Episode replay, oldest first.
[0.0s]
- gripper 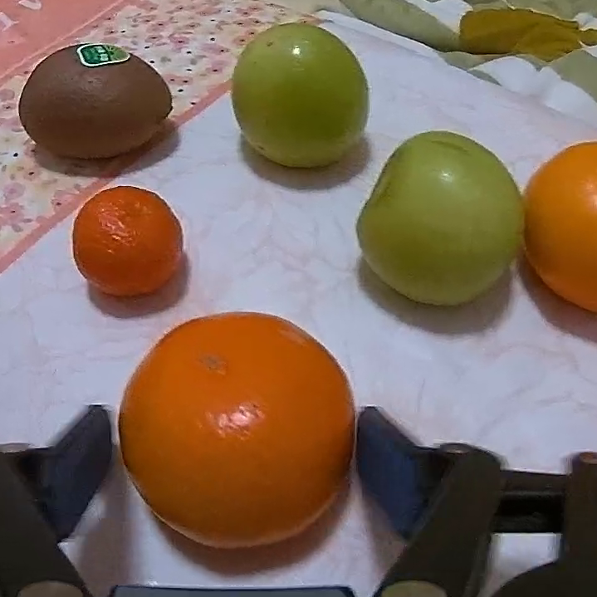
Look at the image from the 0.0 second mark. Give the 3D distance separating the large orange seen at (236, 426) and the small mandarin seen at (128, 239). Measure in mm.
89 mm
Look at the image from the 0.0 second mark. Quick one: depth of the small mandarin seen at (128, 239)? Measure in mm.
188 mm
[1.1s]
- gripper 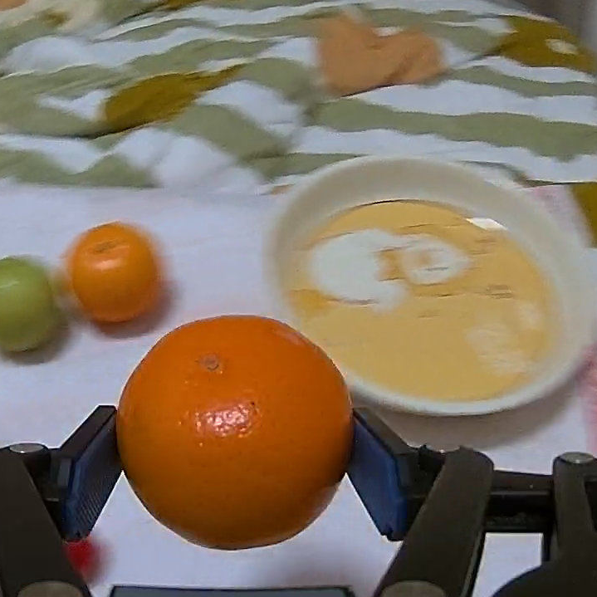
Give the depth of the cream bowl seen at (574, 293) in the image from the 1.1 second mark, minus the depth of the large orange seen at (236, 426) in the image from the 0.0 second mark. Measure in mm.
211 mm
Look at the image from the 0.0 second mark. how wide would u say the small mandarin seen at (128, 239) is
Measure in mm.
36 mm
